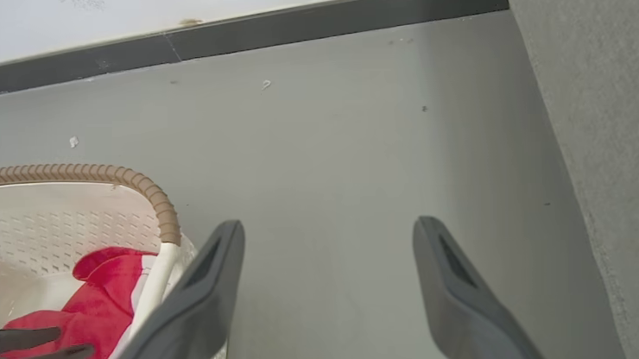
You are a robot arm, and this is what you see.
Question: Locate a dark baseboard with one point.
Answer: <270, 29>

Question: Need the closer of the basket seen at <10, 173> and the spot at <634, 262> to the camera.
Answer: the spot at <634, 262>

